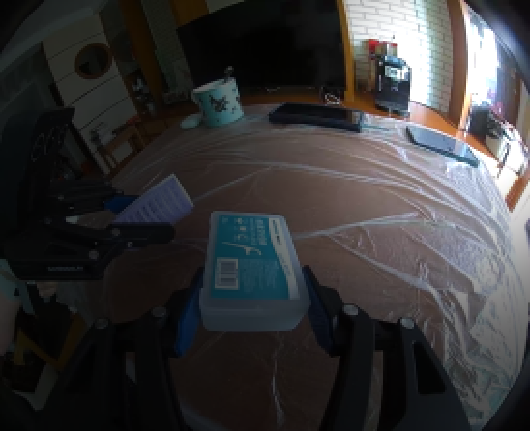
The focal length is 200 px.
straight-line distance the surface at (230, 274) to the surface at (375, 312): 10.4 cm
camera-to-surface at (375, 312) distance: 11.4 cm
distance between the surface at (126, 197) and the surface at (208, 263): 11.8 cm
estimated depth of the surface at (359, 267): 13.9 cm
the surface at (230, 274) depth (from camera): 9.9 cm
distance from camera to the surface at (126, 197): 16.1 cm
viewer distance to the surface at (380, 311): 11.4 cm
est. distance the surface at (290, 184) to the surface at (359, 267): 11.1 cm
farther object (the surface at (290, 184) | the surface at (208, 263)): the surface at (290, 184)
